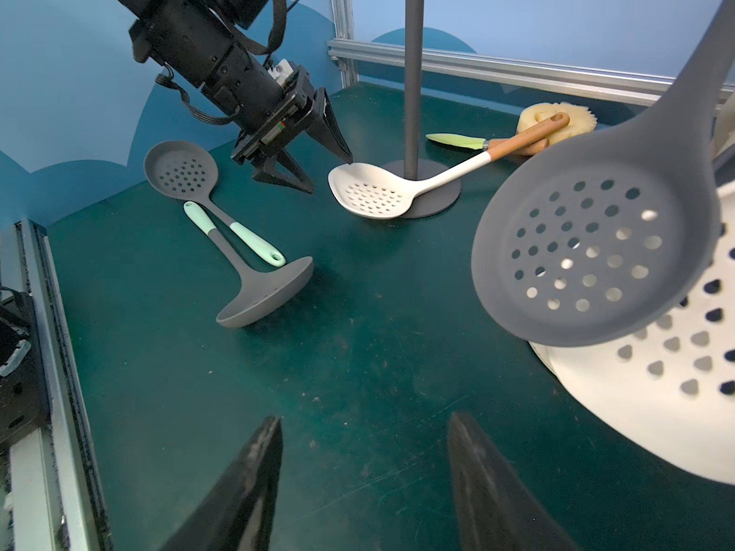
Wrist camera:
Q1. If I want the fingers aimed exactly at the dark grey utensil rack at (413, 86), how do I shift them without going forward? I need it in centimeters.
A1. 5.7 centimetres to the right, then 9.4 centimetres up

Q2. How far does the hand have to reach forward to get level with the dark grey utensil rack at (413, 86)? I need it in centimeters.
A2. 33.2 centimetres

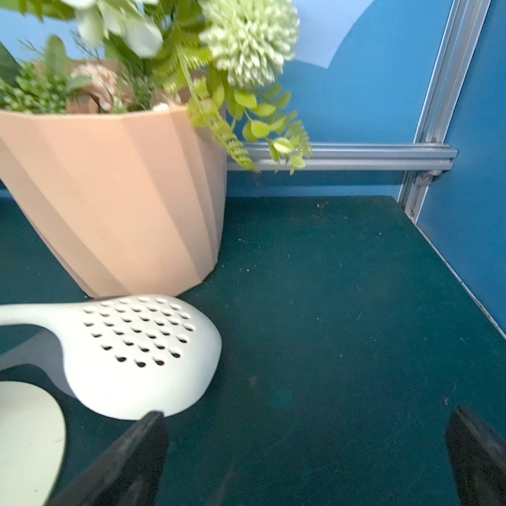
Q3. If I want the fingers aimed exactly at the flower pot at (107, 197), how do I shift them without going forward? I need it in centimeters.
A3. 14.9 centimetres to the left, then 2.2 centimetres up

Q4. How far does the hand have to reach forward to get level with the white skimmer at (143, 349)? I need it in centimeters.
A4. 10.4 centimetres

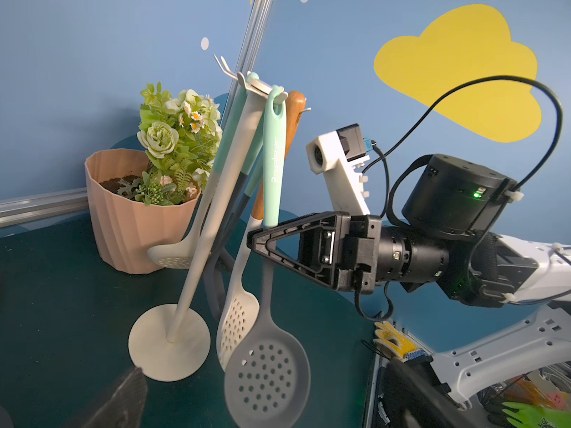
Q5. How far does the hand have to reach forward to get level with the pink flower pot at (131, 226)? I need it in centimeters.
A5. 30.5 centimetres

